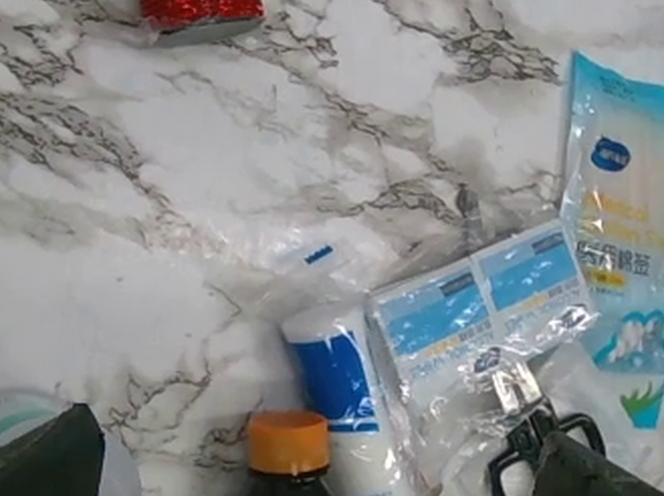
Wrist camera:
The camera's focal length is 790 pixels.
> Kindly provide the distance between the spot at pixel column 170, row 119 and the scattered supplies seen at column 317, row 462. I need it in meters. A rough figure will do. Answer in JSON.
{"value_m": 0.13}
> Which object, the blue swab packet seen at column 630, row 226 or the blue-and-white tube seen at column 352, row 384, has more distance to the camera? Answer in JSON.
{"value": "blue swab packet"}
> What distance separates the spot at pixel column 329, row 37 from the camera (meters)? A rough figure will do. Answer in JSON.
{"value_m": 0.32}
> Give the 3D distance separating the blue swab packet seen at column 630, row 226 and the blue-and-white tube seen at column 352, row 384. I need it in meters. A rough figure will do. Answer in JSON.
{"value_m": 0.18}
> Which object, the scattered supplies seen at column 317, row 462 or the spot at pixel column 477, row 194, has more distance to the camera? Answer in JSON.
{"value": "spot at pixel column 477, row 194"}
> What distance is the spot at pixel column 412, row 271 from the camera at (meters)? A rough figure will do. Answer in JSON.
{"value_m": 0.33}
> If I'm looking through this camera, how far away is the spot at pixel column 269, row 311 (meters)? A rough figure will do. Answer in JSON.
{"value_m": 0.30}
